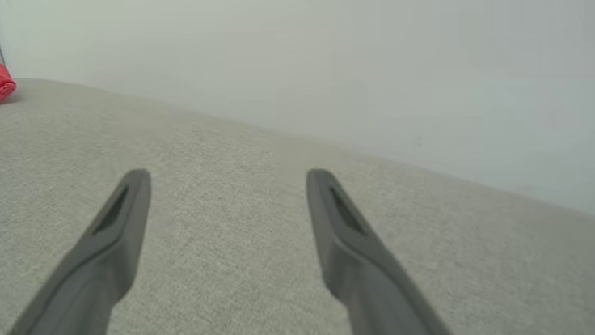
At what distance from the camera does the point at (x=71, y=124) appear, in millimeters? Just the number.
372

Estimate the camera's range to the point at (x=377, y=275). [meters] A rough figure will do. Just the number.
0.08

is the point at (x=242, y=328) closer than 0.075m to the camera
no

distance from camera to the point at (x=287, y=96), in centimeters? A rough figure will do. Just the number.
59

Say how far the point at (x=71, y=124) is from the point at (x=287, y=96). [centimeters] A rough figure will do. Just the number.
31

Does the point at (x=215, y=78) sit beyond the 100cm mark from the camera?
no

